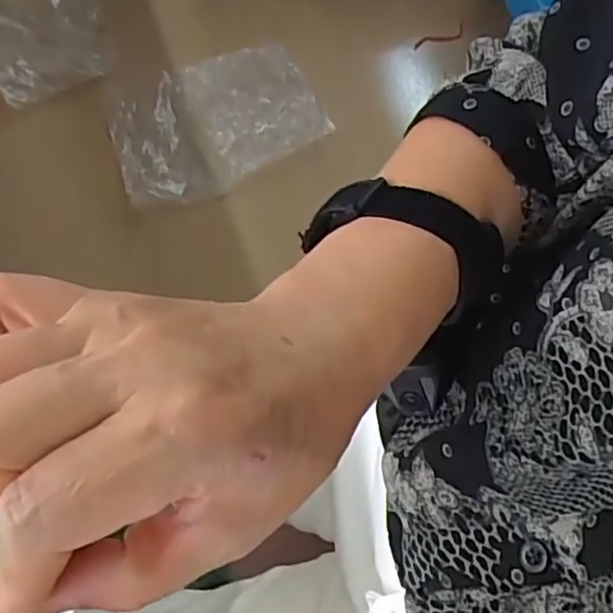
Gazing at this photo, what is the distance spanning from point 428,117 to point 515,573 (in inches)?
7.93

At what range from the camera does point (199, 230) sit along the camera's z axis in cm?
115.6

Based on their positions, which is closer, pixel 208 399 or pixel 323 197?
pixel 208 399

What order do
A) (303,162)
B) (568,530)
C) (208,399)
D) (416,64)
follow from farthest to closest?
1. (416,64)
2. (303,162)
3. (568,530)
4. (208,399)

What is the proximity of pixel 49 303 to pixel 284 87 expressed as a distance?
1.102 metres

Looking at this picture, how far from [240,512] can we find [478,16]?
51.93 inches

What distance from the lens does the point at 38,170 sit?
1.277 meters

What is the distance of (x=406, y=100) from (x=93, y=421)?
128.7cm

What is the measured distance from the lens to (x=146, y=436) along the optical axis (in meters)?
0.153

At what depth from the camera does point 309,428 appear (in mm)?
191

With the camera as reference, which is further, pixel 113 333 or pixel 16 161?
pixel 16 161

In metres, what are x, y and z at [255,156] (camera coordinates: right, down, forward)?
(-0.090, -0.268, 1.171)

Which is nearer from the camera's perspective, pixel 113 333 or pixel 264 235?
pixel 113 333

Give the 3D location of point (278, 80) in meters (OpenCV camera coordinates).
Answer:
(-0.053, -0.427, 1.235)

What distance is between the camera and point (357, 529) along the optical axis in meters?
0.433

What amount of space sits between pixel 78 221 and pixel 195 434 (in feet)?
4.213

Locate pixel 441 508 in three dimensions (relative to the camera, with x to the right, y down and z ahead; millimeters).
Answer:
(60, 90, 295)

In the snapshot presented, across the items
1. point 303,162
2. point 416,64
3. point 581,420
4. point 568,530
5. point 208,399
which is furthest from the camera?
point 416,64

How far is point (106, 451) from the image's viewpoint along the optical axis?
0.152 meters

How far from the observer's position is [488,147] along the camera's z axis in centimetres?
28.2

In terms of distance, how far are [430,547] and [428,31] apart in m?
1.611

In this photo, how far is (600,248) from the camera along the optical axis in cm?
22.9

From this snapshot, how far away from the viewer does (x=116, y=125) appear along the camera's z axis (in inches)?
47.88
